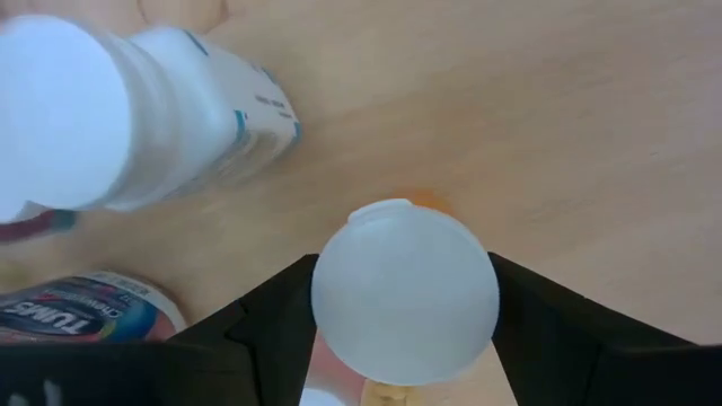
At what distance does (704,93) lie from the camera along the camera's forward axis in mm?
127

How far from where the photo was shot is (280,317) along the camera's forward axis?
7.2 centimetres

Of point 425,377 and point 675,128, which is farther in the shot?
point 675,128

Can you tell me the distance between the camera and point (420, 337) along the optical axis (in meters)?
0.082

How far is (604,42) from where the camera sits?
129 millimetres

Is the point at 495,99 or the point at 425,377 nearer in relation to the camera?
the point at 425,377

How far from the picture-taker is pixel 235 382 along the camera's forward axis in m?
0.054

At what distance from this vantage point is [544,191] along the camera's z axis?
0.461 feet

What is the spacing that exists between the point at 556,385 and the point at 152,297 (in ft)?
0.535

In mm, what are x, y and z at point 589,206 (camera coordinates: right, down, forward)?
(86, 0, 139)

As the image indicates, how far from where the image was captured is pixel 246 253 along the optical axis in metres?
0.164

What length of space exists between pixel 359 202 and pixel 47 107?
4.06 inches

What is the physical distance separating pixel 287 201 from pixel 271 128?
0.049m

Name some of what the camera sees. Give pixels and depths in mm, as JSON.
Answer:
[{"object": "white-capped orange bottle", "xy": [403, 287], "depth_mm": 81}]

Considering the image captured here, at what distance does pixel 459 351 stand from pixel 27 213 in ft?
0.333

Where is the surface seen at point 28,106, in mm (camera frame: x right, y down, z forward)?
(-66, -20, 71)

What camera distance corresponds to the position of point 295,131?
0.141 metres
